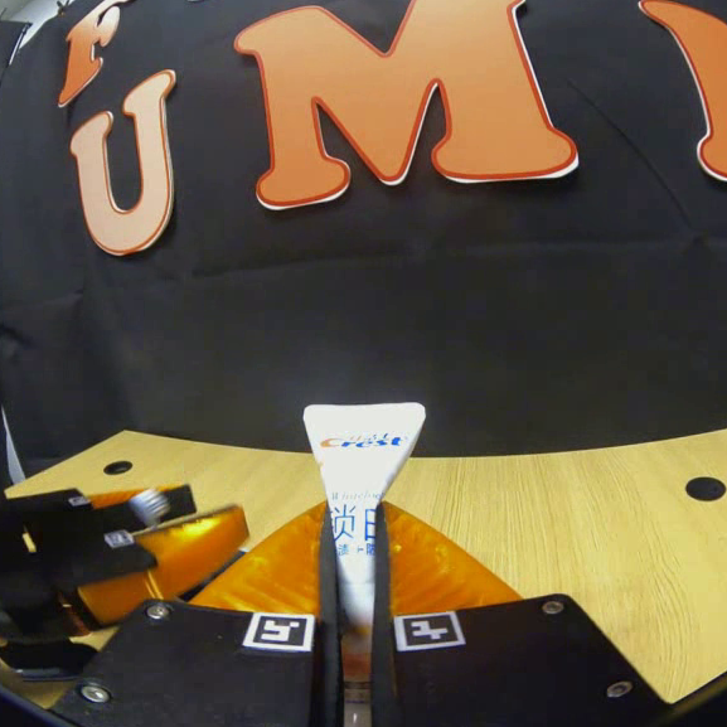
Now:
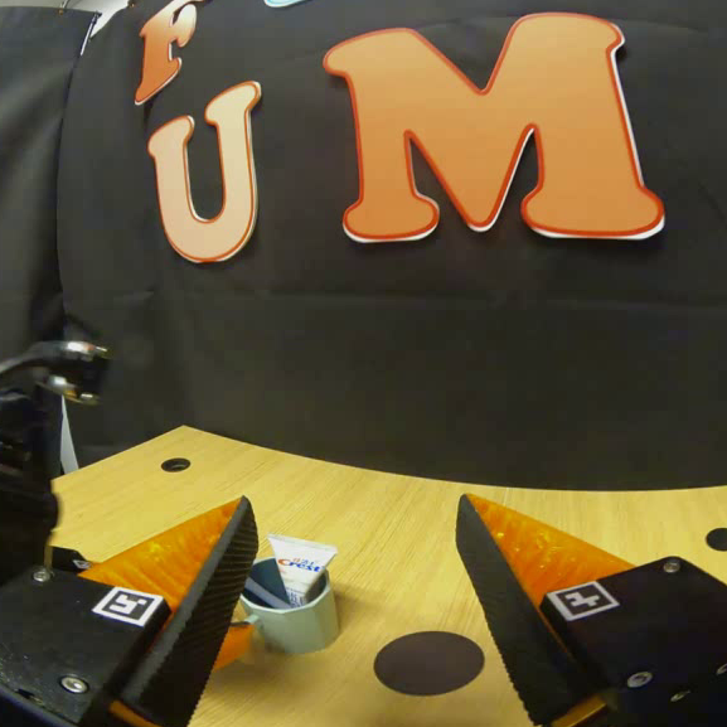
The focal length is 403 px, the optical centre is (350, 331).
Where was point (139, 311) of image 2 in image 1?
[68, 314]
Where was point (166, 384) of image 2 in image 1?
[103, 389]
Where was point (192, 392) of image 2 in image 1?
[128, 393]
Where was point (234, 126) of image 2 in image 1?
[150, 114]
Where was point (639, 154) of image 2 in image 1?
[545, 97]
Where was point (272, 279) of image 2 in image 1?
[192, 261]
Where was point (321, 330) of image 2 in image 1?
[245, 308]
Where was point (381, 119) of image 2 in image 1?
[288, 89]
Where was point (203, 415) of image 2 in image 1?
[142, 416]
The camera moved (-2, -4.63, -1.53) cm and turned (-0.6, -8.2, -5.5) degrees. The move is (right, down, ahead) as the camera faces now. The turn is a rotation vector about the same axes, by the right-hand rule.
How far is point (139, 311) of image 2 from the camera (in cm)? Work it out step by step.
Match in image 1: (68, 314)
Lens distortion: too large to triangulate
Depth by eye ≈ 71.4 cm
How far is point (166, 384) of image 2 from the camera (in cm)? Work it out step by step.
Match in image 1: (103, 389)
Lens distortion: too large to triangulate
Depth by eye ≈ 75.0 cm
